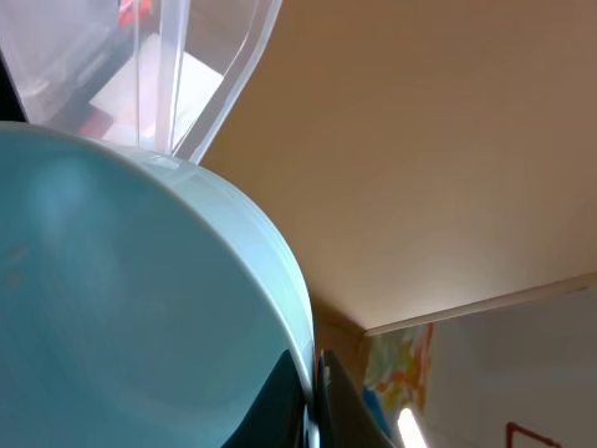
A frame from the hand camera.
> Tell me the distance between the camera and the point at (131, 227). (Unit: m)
0.132 metres
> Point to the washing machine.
I can't tell, because I don't see any washing machine.
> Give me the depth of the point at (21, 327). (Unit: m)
0.132 metres
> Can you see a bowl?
yes
